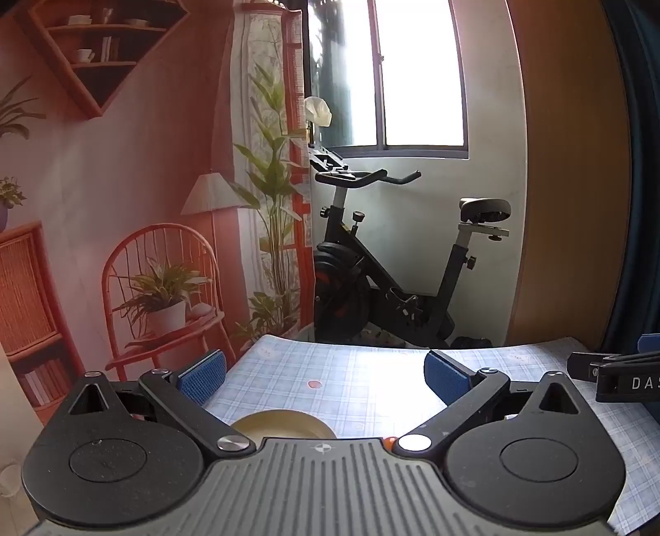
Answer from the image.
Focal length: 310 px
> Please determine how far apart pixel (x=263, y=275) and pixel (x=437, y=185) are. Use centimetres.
87.1 centimetres
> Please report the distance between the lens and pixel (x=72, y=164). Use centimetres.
52.4 centimetres
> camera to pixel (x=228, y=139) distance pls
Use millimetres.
904 millimetres
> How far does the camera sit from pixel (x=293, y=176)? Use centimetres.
117.5 centimetres
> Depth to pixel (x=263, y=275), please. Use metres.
1.147 metres
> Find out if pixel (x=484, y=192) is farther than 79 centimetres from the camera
yep
